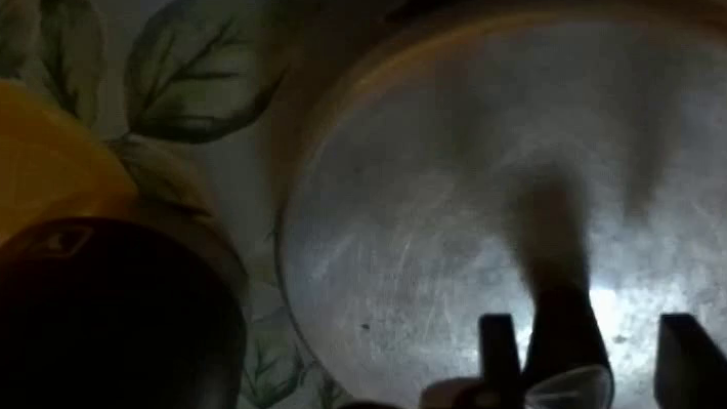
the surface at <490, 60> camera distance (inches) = 6.1
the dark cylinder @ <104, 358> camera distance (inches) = 6.6
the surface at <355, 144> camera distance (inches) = 6.6
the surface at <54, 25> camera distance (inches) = 7.9
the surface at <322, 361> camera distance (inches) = 7.8
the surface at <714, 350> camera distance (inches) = 5.4
